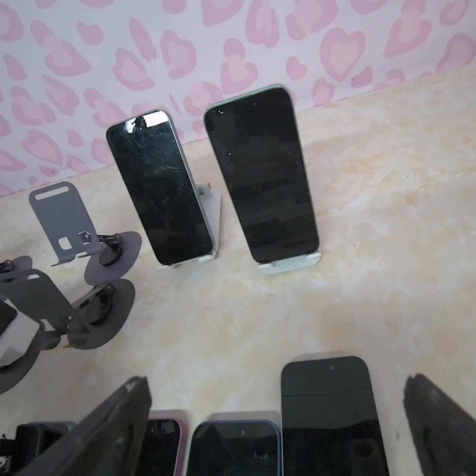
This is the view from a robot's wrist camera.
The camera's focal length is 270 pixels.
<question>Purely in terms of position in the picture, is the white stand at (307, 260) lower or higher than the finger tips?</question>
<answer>Higher.</answer>
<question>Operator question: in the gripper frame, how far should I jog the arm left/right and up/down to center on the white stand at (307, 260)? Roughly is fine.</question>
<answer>3 centimeters right, 5 centimeters down.</answer>
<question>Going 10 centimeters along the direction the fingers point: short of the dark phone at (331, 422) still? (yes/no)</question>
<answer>No.</answer>
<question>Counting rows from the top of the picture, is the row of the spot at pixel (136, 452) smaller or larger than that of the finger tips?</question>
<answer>Larger.</answer>
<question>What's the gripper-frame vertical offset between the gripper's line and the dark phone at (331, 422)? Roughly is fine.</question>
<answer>11 centimeters down.</answer>
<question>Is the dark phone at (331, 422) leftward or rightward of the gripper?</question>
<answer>Right.</answer>
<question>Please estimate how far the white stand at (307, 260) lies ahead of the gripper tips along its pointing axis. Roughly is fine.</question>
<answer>17 centimeters.</answer>
